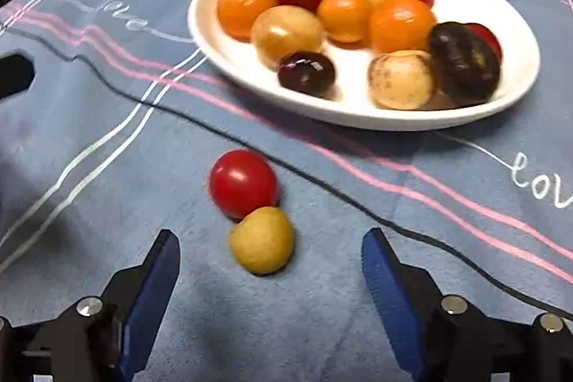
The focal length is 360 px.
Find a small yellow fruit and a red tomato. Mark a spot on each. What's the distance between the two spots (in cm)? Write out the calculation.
Small yellow fruit: pixel (261, 240), depth ≈ 13.2 cm
Red tomato: pixel (243, 182), depth ≈ 14.8 cm
Offset in the image plane ≈ 2.2 cm
Depth offset = 14.8 - 13.2 = 1.6 cm
Straight-line distance = sqrt(offset in the image plane^2 + depth offset^2) = sqrt(2.2^2 + 1.6^2) = 2.7 cm
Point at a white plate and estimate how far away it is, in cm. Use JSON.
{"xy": [517, 92], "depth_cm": 15.6}
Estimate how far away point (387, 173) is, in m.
0.17
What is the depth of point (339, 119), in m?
0.16
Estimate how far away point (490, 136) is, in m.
0.18
